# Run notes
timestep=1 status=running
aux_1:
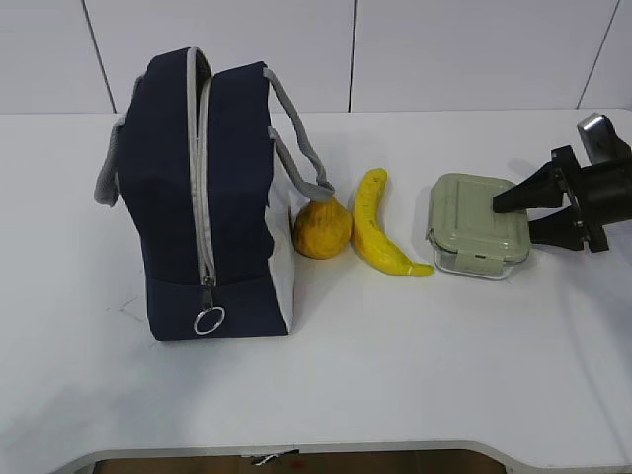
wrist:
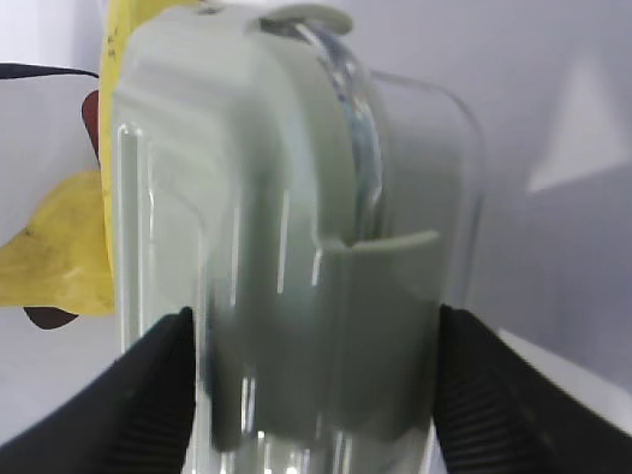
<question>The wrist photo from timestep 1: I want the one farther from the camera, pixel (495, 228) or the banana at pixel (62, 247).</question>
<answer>banana at pixel (62, 247)</answer>
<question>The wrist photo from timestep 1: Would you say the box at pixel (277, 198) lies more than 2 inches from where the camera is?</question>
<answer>yes</answer>
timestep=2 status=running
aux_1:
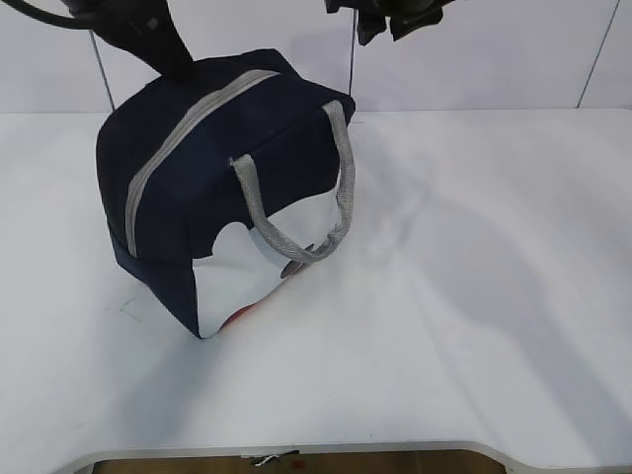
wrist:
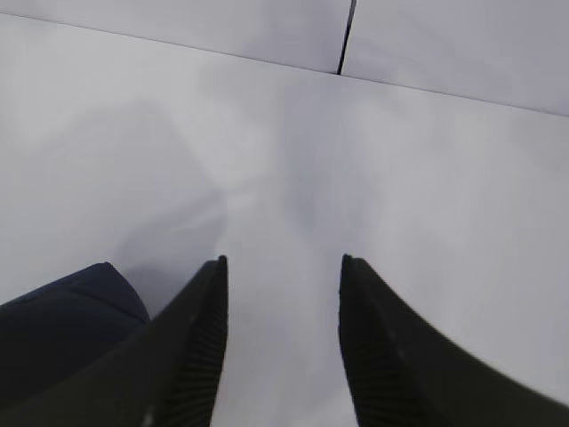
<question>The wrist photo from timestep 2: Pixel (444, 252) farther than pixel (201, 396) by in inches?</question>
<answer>10.1</answer>
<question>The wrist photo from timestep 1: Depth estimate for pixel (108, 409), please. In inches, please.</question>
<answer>3.2</answer>
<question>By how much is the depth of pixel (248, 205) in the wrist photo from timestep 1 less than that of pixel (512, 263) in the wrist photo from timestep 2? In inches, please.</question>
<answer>9.8</answer>
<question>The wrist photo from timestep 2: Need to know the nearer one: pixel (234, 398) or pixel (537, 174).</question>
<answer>pixel (234, 398)</answer>
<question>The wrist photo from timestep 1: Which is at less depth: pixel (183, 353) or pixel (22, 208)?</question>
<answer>pixel (183, 353)</answer>
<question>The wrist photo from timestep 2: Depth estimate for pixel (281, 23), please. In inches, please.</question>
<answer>14.6</answer>
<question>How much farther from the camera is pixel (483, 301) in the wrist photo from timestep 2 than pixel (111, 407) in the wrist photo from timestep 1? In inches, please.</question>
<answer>9.8</answer>
